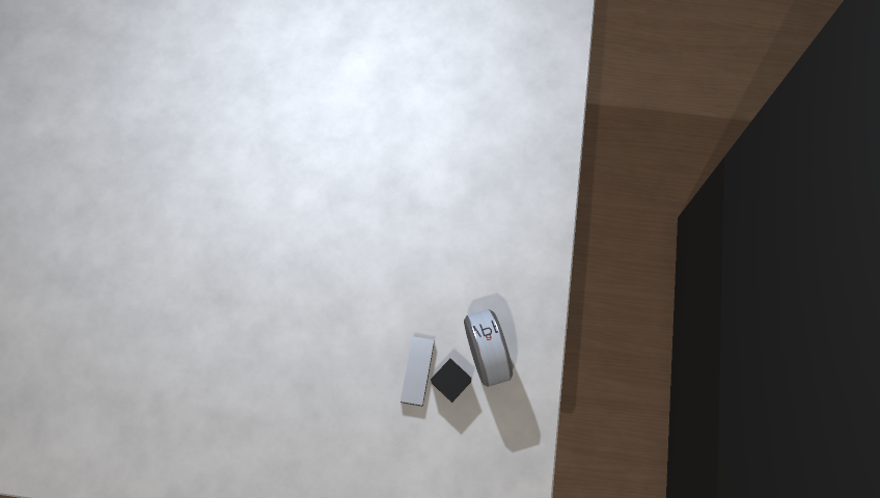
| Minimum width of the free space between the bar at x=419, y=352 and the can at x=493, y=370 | 0.039 m |
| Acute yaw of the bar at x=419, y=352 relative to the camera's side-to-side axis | 80 deg |
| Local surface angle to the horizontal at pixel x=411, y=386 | 0 deg |
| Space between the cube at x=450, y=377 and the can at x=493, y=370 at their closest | 0.010 m |
